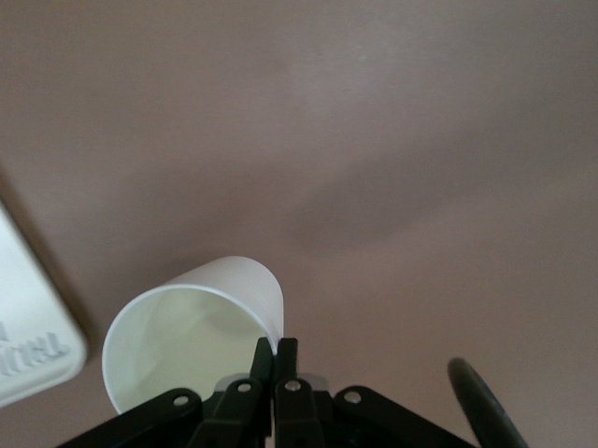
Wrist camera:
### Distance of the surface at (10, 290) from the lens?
It's about 302 mm away.

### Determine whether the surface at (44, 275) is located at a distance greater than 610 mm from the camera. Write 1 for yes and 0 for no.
0

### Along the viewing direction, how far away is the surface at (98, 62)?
Roughly 273 mm from the viewpoint.

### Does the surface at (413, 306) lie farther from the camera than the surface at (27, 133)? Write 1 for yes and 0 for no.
1

